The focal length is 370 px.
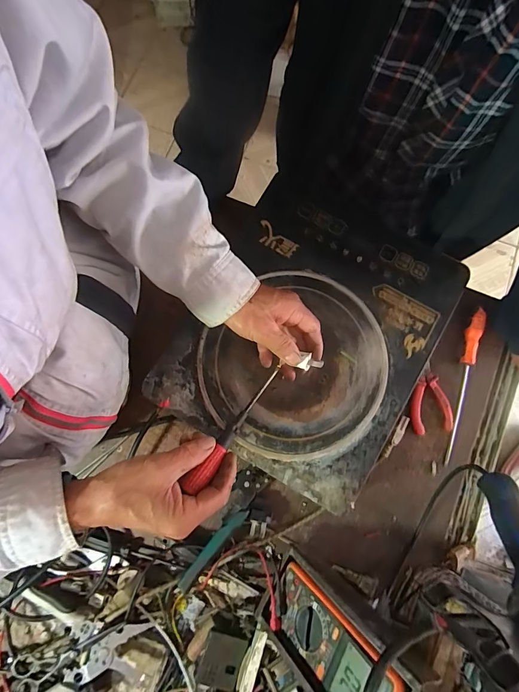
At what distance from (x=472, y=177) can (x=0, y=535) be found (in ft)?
2.04

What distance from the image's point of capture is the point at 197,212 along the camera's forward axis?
360 mm

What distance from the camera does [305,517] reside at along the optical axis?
1.714 feet

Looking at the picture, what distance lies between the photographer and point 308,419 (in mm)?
477

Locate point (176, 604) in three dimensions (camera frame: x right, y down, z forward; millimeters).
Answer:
(-116, 358, 507)

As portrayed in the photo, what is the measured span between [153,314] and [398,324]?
1.199 feet

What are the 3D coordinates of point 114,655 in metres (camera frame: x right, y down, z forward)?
(-0.180, 0.386, 0.456)

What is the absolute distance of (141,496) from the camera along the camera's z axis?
0.31 meters

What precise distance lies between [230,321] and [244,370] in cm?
12.1

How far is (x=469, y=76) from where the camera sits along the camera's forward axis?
364 mm

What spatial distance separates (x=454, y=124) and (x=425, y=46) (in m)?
0.09

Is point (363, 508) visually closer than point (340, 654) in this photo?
No

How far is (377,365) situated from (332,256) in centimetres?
16.7

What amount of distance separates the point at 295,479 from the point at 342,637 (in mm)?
169

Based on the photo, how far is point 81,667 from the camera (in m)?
0.45

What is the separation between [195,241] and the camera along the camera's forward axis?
357mm

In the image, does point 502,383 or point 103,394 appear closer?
point 103,394

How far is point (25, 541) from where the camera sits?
29.0 centimetres

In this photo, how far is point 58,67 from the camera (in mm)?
242

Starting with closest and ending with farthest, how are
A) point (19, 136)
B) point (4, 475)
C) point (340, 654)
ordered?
point (19, 136)
point (4, 475)
point (340, 654)

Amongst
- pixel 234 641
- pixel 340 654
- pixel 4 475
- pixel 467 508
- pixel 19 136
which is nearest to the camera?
pixel 19 136

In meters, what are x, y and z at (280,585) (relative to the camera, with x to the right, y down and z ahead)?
(0.028, 0.313, 0.479)

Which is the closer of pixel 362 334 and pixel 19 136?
pixel 19 136
